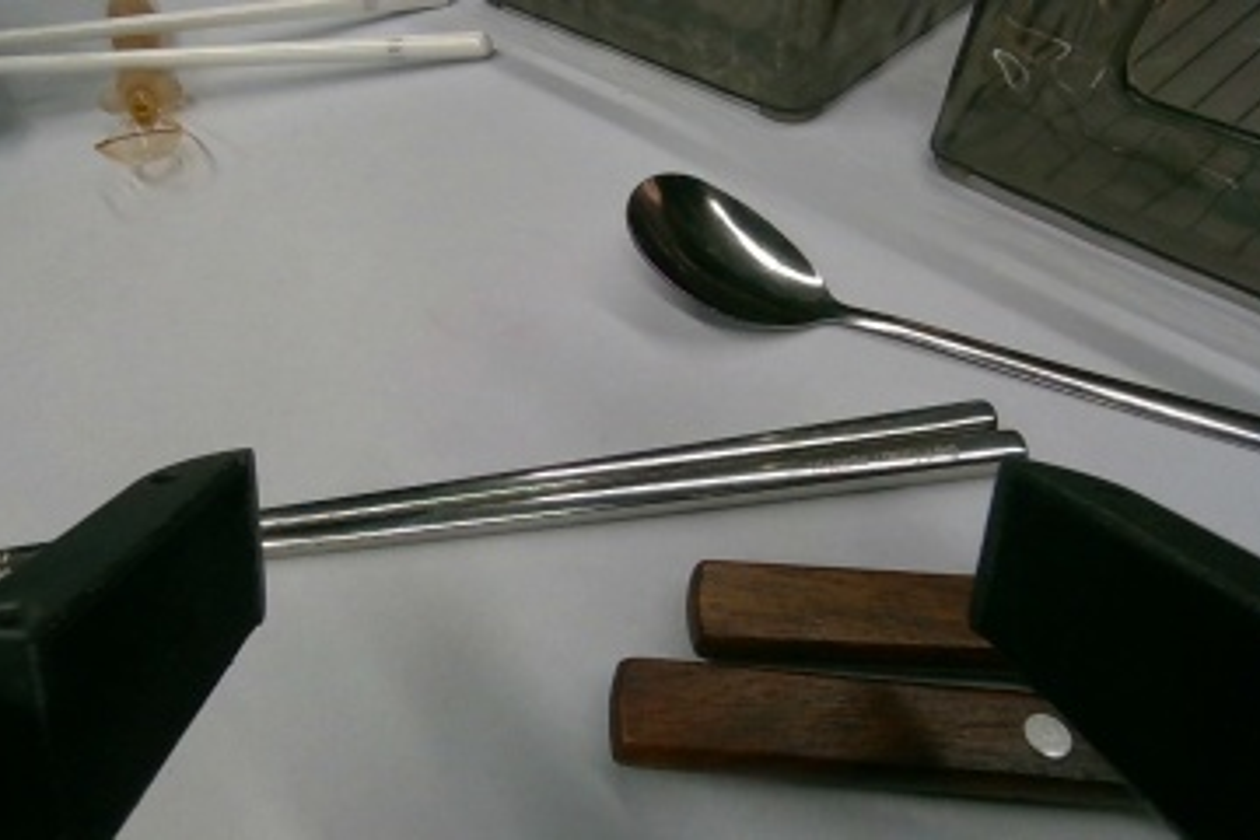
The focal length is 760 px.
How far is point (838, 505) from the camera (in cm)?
14.0
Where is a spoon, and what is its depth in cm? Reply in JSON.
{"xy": [715, 250], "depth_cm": 16.7}
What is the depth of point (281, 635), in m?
0.140
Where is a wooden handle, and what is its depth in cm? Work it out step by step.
Pixel: (880, 733)
Endpoints: (867, 783), (876, 681)
Span in the image = sqrt((876 - 867)^2 + (783 - 681)^2) = 102 px
True span: about 1.4 cm
Depth = focal length * true span / span in the image = 760 * 1.4 / 102 = 10.4 cm
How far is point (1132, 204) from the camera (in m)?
0.164
